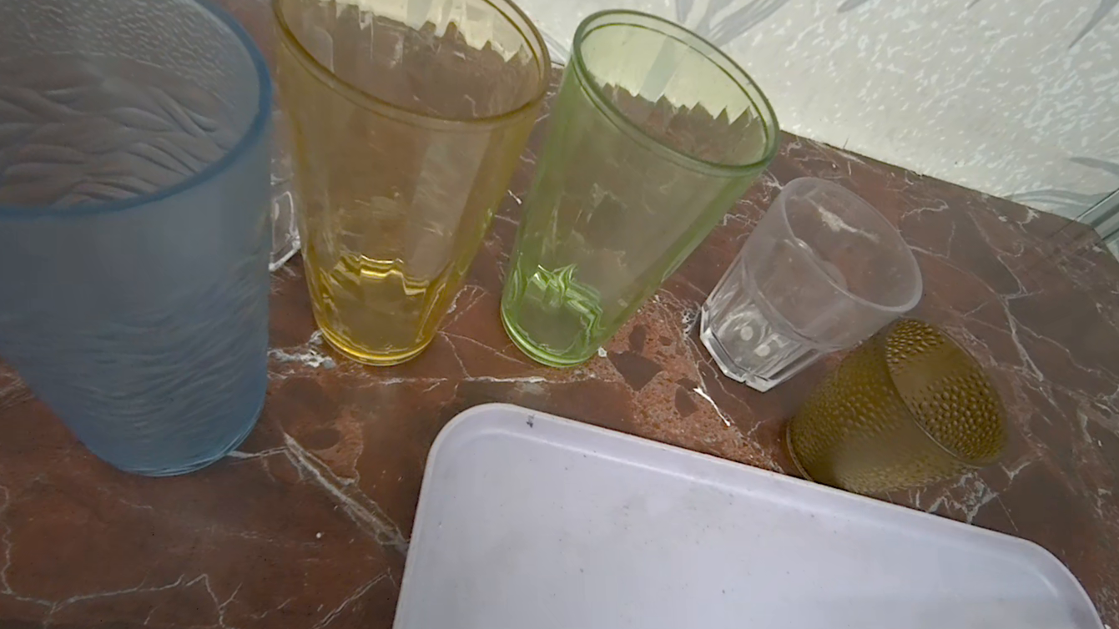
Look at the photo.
[request] In the image, should the tall pale-green tumbler at (623, 203) move up or down to reach the dimpled amber tumbler at (901, 422)?
[reply] Down.
[request] Hey, quick question: would the tall pale-green tumbler at (623, 203) be narrow enough for the gripper if the fingers open to 4 in?
[reply] Yes.
[request] Someone wants to drag the dimpled amber tumbler at (901, 422) to the tall pale-green tumbler at (623, 203). Do they drag it right or left in the picture?
[reply] Left.
